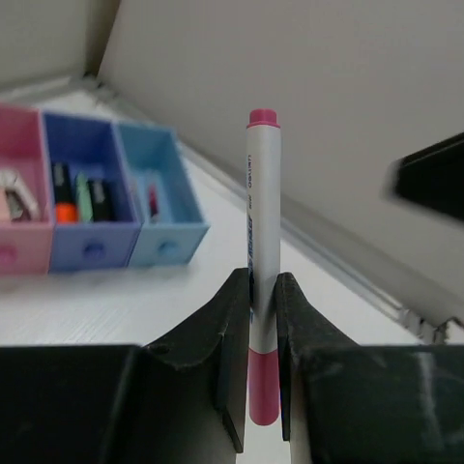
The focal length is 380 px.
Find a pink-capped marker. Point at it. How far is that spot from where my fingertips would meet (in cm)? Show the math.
Where the fingertips would meet: at (264, 278), depth ≈ 14.9 cm
Pink-capped marker: at (262, 130), depth ≈ 13.5 cm
Ahead = object depth - fingertip depth = 13.5 - 14.9 = -1.4 cm
Right of the fingertips ≈ 0.0 cm
Down from the fingertips ≈ -5.4 cm
Total distance = √(ahead² + right² + down²) = √((-1.4)² + 0.0² + (-5.4)²) = 5.6 cm
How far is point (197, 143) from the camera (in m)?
0.642
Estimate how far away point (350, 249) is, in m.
0.637
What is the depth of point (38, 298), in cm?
35.5
